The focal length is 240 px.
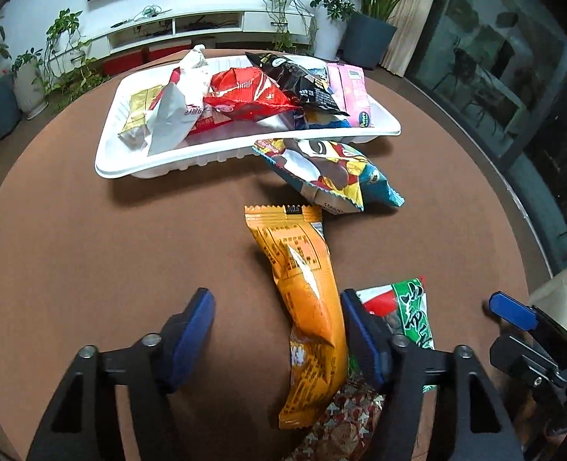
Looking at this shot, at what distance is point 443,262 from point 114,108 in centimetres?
34.9

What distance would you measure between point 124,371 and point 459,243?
0.920 ft

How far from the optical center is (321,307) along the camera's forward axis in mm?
105

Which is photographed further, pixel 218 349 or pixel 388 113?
pixel 388 113

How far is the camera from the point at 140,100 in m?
0.18

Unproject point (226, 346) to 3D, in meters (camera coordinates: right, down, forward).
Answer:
(-0.032, 0.066, 0.121)

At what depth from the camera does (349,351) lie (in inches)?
3.85

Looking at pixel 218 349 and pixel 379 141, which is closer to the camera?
pixel 218 349

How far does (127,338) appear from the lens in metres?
0.11

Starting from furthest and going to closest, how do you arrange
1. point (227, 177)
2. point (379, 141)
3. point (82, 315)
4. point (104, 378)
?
point (379, 141)
point (227, 177)
point (82, 315)
point (104, 378)

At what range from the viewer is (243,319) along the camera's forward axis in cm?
13.0

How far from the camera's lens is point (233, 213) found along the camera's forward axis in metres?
0.17

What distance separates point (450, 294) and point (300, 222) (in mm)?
155

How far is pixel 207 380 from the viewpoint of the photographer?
0.11m

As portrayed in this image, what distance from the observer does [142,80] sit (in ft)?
0.75

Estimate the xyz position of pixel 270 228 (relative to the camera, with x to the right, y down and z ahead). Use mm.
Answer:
(-7, -1, 122)

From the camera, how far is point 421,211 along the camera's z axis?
206mm

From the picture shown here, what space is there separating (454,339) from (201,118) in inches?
11.50

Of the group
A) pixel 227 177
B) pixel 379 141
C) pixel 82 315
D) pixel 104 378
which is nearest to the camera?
pixel 104 378

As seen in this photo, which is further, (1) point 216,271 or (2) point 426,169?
(2) point 426,169

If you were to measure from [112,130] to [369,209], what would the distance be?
0.774ft

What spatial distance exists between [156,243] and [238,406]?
115 millimetres

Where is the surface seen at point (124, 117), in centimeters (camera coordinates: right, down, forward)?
(-16.1, -11.7, 18.0)
